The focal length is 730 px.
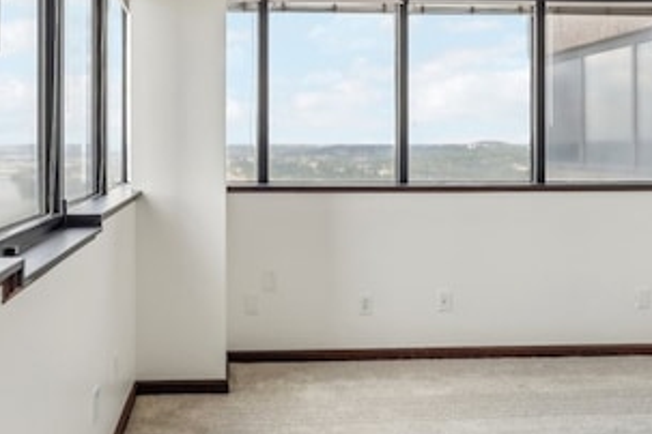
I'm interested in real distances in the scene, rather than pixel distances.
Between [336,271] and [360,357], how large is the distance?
20.7 inches

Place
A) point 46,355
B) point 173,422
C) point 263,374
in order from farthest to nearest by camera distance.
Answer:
point 263,374 > point 173,422 > point 46,355

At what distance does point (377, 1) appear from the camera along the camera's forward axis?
4379mm

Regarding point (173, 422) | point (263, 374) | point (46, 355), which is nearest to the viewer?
point (46, 355)

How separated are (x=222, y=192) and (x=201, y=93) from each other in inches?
20.6

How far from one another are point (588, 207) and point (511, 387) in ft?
4.22

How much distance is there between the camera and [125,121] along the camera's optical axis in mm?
3847

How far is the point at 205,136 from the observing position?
3720 mm

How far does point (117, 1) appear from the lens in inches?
138

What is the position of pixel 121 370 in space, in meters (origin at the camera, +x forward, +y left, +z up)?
(3.27, 0.91, -0.68)

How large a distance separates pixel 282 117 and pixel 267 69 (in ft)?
0.99

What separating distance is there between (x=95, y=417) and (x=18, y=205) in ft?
2.98

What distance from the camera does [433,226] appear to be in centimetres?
447

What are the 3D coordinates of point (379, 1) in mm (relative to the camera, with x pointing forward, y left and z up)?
(4384, -321, 1312)

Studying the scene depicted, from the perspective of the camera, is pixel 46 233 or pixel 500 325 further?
pixel 500 325

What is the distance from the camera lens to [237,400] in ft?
12.2

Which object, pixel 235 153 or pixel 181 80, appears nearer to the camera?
pixel 181 80

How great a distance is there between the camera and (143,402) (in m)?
3.66

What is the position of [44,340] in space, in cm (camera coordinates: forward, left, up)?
(187, 73, -32)

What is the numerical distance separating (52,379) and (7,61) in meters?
0.86

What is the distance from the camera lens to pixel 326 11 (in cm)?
440

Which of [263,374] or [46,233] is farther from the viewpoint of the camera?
[263,374]

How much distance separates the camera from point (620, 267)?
4646 mm
